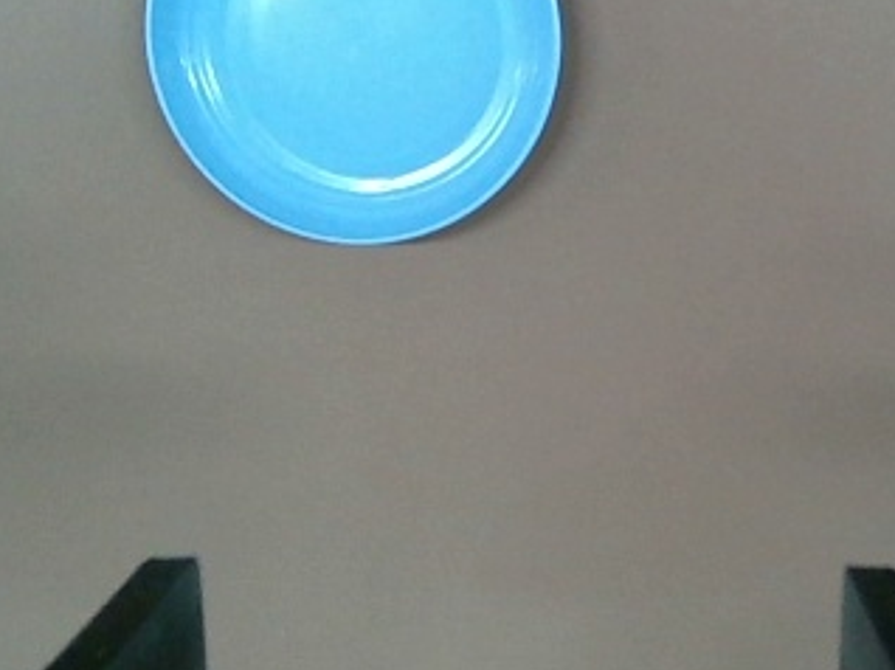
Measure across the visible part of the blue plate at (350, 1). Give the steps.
Real size ≈ 20.0 cm
Edge pixels: (147, 35), (558, 35)
Apparent size = 558 − 147 = 411 px
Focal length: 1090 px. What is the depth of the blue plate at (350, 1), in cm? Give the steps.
Distance from the camera = focal length × real size / apparent size = 1090 × 20.0 / 411 = 53.0 cm
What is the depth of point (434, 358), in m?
0.575
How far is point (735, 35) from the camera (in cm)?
54.4
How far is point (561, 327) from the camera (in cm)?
57.1
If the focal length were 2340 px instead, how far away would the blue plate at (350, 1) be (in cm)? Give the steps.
Distance from the camera = focal length × real size / apparent size = 2340 × 20.0 / 411 = 113.9 cm
